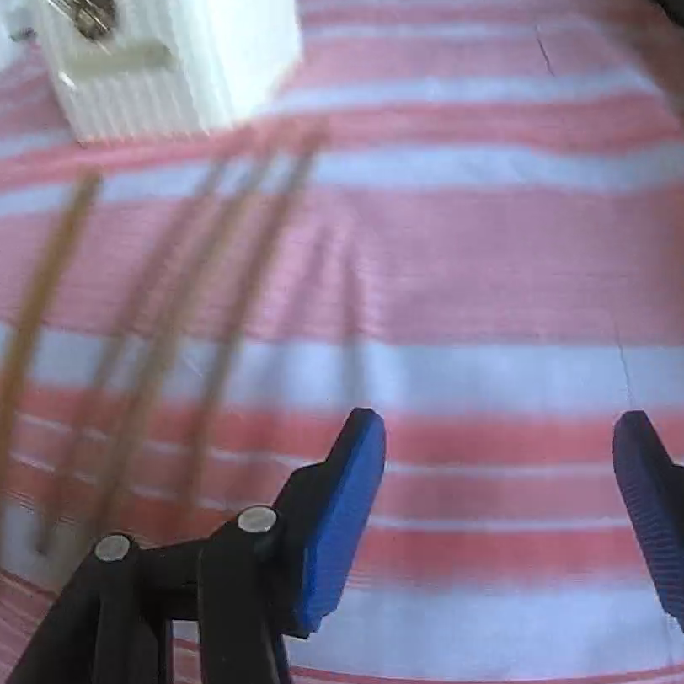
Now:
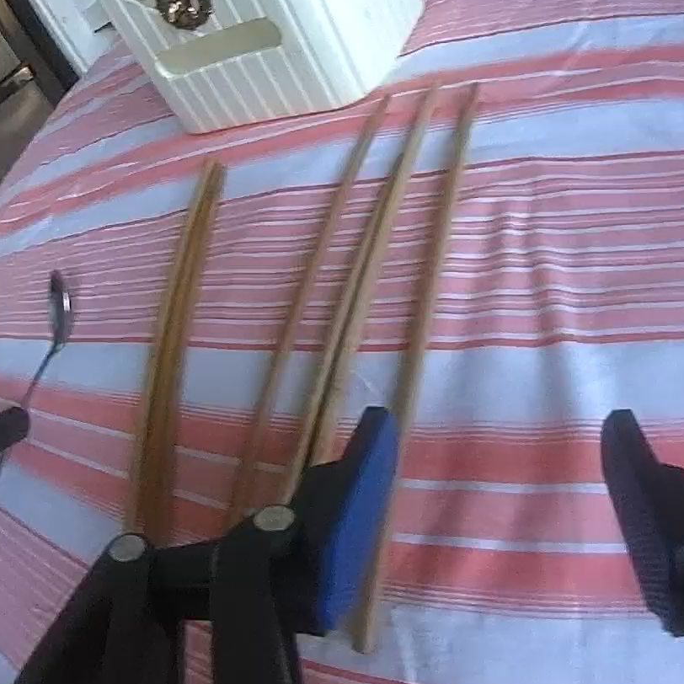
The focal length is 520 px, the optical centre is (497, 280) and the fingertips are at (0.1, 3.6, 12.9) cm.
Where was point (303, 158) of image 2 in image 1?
[169, 173]
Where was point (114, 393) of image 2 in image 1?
out of view
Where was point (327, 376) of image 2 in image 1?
[158, 360]
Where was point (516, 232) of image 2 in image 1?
[338, 248]
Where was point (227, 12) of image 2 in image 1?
[129, 31]
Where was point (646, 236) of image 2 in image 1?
[452, 257]
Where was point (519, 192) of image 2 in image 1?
[347, 214]
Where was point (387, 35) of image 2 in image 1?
[261, 73]
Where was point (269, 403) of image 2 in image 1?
[104, 381]
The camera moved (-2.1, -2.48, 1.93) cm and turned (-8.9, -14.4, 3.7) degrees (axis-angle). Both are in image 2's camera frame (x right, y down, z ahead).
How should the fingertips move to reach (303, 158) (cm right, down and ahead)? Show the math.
In image 1: (169, 173)
Lens distortion: too large to triangulate
Depth ≈ 24.3 cm
Right of the camera ≈ -9.7 cm
Down from the camera ≈ -6.1 cm
Offset = (right, down, depth) - fingertips = (-9.7, -6.1, 24.3) - (0.1, 3.6, 12.9) = (-9.8, -9.7, 11.4) cm
Between the fingers? no
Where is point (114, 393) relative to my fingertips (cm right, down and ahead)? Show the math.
In image 1: out of view, so can't triangulate
Depth ≈ 18.8 cm
Right of the camera ≈ -17.7 cm
Down from the camera ≈ 5.2 cm
Offset = (right, down, depth) - fingertips = (-17.7, 5.2, 18.8) - (0.1, 3.6, 12.9) = (-17.8, 1.6, 5.9) cm
Between the fingers? no
